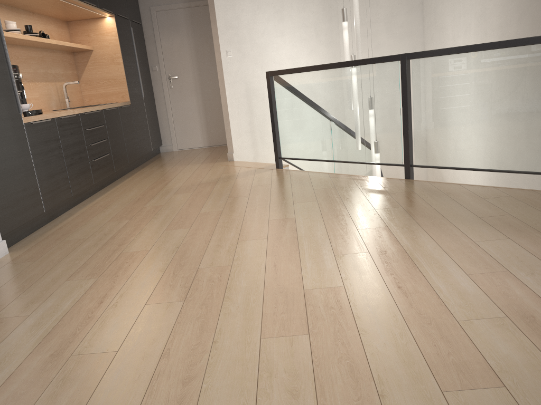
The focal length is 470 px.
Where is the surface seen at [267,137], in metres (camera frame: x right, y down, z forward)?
(-0.04, -0.84, 6.11)

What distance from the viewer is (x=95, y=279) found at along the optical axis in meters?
2.48

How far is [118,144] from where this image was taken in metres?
5.40

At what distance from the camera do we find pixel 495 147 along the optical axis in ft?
10.9

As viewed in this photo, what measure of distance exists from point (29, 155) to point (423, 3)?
5.73 meters

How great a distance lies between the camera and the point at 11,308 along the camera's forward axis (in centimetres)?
224

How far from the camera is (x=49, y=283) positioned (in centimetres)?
249

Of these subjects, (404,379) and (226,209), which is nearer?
(404,379)

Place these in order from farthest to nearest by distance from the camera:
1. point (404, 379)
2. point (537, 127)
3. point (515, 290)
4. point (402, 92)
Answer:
point (402, 92)
point (537, 127)
point (515, 290)
point (404, 379)

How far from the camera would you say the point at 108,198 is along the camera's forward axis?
444cm

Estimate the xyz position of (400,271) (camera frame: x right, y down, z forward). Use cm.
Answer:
(60, 32, 217)

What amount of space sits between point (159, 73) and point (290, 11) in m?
2.22

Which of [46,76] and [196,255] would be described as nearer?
[196,255]

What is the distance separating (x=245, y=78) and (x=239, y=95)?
23cm

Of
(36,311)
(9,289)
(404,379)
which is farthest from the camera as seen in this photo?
(9,289)

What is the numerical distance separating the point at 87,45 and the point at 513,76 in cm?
486

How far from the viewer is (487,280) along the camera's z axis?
198cm

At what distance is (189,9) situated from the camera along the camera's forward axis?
6833mm

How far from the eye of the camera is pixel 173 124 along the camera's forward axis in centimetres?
726

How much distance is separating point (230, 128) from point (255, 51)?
1.03 metres

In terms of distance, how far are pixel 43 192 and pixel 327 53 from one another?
4.54 metres

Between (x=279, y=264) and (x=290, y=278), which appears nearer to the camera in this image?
(x=290, y=278)

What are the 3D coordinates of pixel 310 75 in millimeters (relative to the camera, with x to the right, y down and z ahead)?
(372, -1190, 4369)
